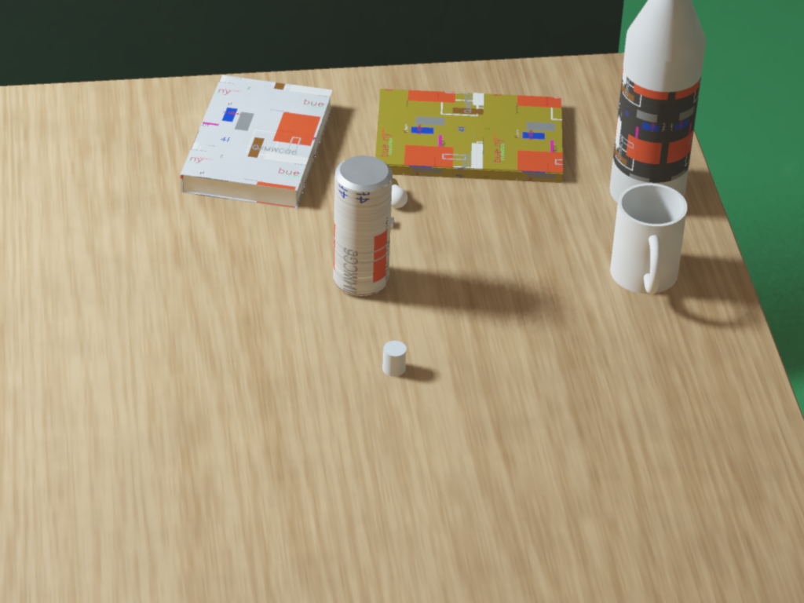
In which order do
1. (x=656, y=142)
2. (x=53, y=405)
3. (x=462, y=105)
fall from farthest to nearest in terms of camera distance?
1. (x=462, y=105)
2. (x=656, y=142)
3. (x=53, y=405)

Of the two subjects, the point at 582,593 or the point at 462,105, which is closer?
the point at 582,593

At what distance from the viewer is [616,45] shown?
2.927 meters

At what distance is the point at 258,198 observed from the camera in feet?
7.975

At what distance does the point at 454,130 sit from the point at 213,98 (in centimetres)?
25.1

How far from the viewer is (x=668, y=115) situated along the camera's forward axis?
236.0 cm

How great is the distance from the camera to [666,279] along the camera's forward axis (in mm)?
2341

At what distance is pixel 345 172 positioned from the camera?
225.6 centimetres

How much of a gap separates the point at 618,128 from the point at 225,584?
65.4 centimetres

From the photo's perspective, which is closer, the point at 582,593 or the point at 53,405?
the point at 582,593

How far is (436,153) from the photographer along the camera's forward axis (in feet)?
8.147

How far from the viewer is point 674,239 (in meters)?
2.313

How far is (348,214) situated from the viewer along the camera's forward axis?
2.265m

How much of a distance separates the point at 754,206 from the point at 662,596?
1.713m

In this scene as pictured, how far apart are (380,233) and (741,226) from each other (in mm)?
1468

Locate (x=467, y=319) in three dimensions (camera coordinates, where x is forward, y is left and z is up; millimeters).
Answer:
(2309, -62, -17)

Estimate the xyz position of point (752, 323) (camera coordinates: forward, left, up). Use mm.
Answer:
(2318, -332, -21)
